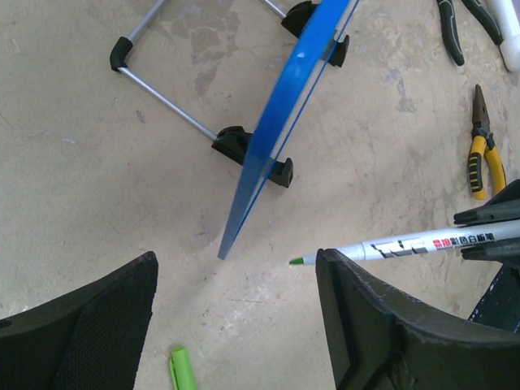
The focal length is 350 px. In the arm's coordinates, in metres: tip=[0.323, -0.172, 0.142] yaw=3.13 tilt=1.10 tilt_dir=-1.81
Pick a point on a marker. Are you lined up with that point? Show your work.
Marker: at (452, 237)
Spot straight below the gripper: (177, 261)
Offset right in the picture ≈ 0.094 m
Offset up in the picture ≈ 0.009 m
Picture right, in the arm's axes = (cos(yaw), sin(yaw)) = (cos(3.13), sin(3.13)) = (-1.000, 0.012)
Picture up, in the arm's axes = (-sin(yaw), cos(yaw)) = (-0.012, -1.000)
Move = offset right * picture right + offset up * picture up = 0.094 * (-1.000, 0.012) + 0.009 * (-0.012, -1.000) = (-0.094, -0.008) m
New position = tip + move = (0.323, -0.172) + (-0.094, -0.008) = (0.229, -0.180) m
Distance to move = sqrt((-0.094)^2 + (-0.008)^2) = 0.094 m
Lined up (within 0.02 m)? 0.094 >= 0.02, so no
